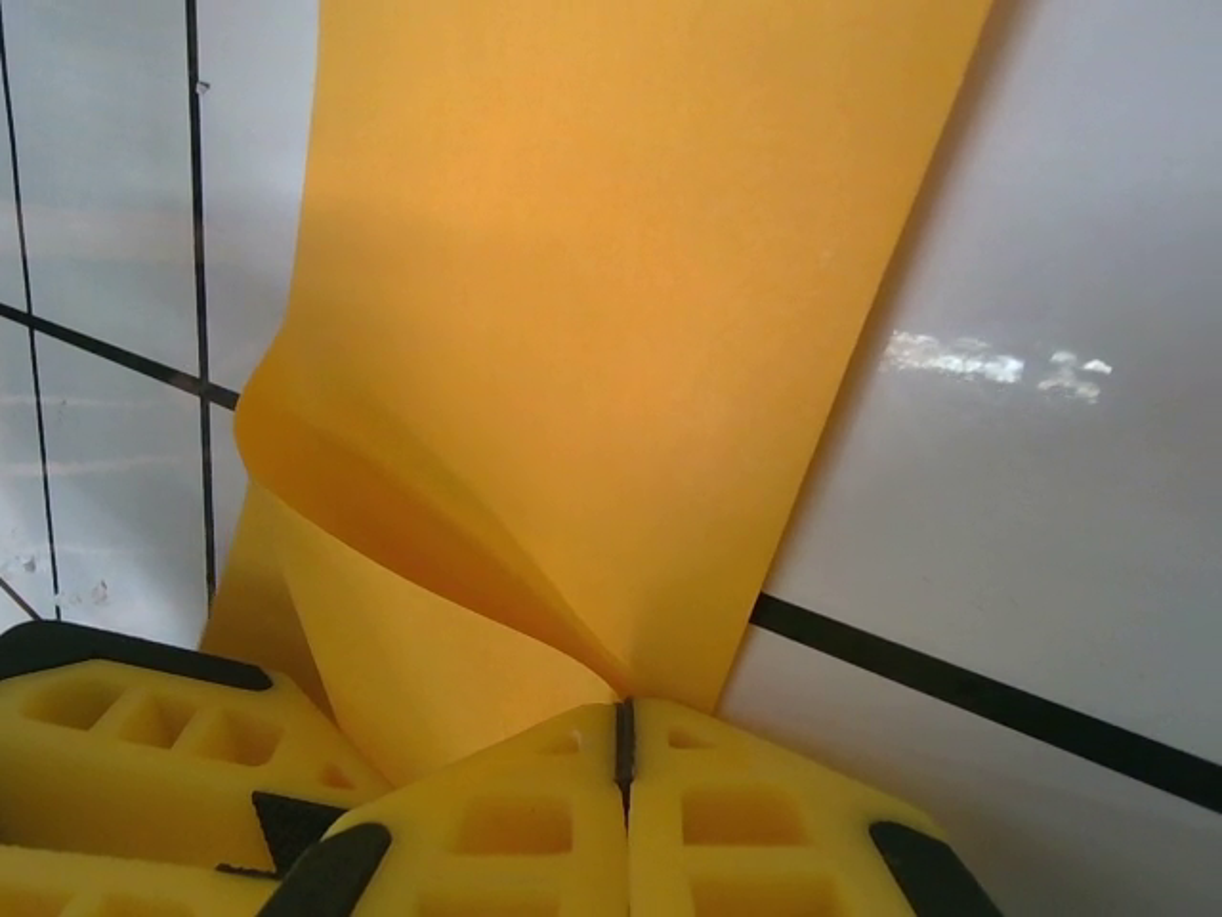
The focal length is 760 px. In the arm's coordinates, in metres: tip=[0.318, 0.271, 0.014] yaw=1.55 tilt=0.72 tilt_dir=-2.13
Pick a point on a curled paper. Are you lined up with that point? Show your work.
Curled paper: pixel (611, 287)
Spot straight below the gripper: (642, 735)
Error right in the image ≈ -0.001 m
Error up in the image ≈ 0.056 m
Image right, in the arm's axes = (cos(yaw), sin(yaw)) = (cos(1.55), sin(1.55)) = (0.021, 1.000)
Image up, in the arm's axes = (-sin(yaw), cos(yaw)) = (-1.000, 0.021)
Move = error right * image right + error up * image up = -0.001 * (0.021, 1.000) + 0.056 * (-1.000, 0.021) = (-0.056, 0.000) m
New position = tip + move = (0.318, 0.271) + (-0.056, 0.000) = (0.262, 0.271) m
Length of the move = sqrt((-0.056)^2 + 0.000^2) = 0.056 m
Lined up (within 0.02 m)? 0.056 >= 0.02, so no
